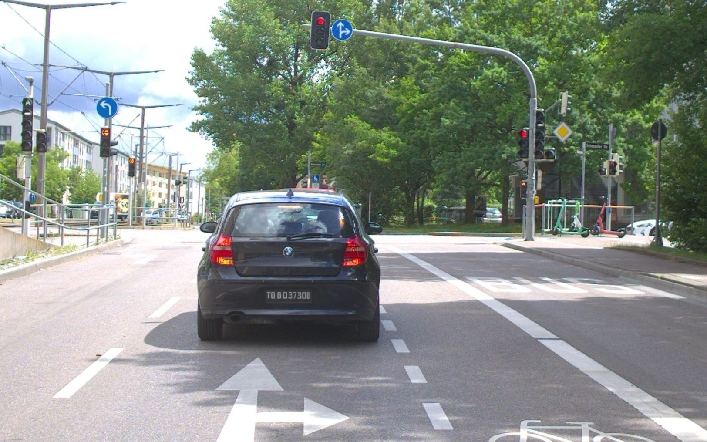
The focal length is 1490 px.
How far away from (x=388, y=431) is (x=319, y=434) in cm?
44

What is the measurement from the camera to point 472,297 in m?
19.9

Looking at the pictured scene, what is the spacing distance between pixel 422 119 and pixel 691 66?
52.0 meters

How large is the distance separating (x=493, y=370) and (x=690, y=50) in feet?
50.4

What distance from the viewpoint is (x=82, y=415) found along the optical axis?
382 inches

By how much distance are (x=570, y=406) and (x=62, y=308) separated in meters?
8.69

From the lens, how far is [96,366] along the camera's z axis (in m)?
12.2

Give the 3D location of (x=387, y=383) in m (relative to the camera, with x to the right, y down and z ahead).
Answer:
(0.26, 1.24, 11.49)

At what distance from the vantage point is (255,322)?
43.9ft

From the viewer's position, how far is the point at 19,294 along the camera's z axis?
19664 millimetres

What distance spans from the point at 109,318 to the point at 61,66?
163 feet

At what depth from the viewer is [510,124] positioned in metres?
71.2

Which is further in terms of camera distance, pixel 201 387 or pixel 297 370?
pixel 297 370

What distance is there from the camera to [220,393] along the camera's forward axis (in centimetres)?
1083

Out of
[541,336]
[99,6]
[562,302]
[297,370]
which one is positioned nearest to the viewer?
[297,370]

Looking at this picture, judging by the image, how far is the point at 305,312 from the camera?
13.2m

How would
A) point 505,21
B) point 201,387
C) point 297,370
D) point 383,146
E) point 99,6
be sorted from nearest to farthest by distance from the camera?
1. point 201,387
2. point 297,370
3. point 99,6
4. point 505,21
5. point 383,146

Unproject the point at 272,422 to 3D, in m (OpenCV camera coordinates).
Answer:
(-0.52, 1.28, 9.52)

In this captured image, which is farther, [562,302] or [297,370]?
[562,302]

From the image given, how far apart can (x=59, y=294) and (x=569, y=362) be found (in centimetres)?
888

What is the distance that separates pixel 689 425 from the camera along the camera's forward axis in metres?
9.71

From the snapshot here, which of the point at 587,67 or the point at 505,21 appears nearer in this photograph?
the point at 587,67

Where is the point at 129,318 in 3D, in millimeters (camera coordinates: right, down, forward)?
(-2480, 1073, 16546)
